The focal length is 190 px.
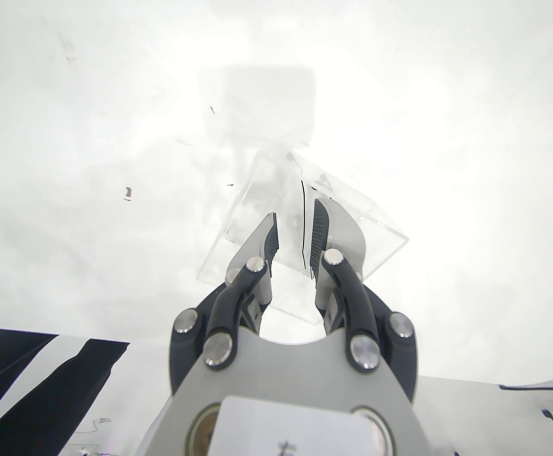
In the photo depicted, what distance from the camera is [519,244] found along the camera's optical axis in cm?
15.4

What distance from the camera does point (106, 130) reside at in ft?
0.395

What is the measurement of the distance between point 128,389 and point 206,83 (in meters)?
2.717

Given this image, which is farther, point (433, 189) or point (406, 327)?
point (433, 189)

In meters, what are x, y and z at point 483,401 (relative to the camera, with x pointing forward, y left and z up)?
(1.732, -1.734, -1.716)

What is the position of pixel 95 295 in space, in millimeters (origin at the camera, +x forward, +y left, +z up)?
(194, 199, -83)

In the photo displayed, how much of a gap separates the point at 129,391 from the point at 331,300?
8.968 ft

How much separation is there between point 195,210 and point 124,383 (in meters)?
2.545

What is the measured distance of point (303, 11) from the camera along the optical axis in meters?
0.093

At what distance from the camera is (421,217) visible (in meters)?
0.145

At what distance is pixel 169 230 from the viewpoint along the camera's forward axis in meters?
0.155

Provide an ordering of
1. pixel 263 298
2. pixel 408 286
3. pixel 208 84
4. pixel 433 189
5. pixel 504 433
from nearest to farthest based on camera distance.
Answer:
pixel 263 298
pixel 208 84
pixel 433 189
pixel 408 286
pixel 504 433

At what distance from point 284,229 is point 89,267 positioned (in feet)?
0.604

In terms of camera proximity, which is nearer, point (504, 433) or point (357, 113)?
point (357, 113)

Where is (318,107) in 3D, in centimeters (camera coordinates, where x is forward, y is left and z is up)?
(11.2, -1.5, 6.2)

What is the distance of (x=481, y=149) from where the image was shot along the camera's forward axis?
0.396 feet

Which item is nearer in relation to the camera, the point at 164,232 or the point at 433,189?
the point at 433,189

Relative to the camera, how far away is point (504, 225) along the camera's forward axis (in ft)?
0.480

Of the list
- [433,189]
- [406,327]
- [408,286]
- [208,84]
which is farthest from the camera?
[408,286]

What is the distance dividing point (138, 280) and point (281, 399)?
199 millimetres

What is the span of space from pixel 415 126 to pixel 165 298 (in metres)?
0.259

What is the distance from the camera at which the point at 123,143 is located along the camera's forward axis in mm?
124

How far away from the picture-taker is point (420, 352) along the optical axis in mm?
230
